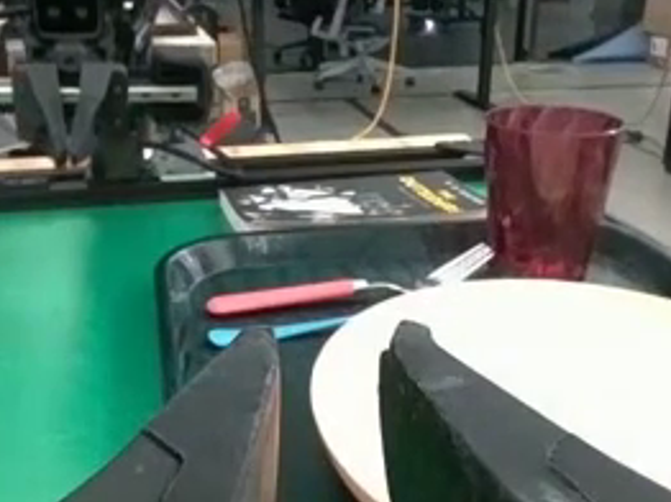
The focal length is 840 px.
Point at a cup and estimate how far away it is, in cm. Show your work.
Position in the image: (554, 144)
Opposite edges: (487, 187), (604, 196)
Span in the image = √((604 - 487)² + (196 - 187)²) = 117 px
True span ≈ 7.3 cm
Depth = focal length · true span / span in the image = 840 · 7.3 / 117 = 52.4 cm
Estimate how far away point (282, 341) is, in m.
0.50
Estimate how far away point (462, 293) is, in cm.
45.4
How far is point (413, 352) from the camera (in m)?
0.10
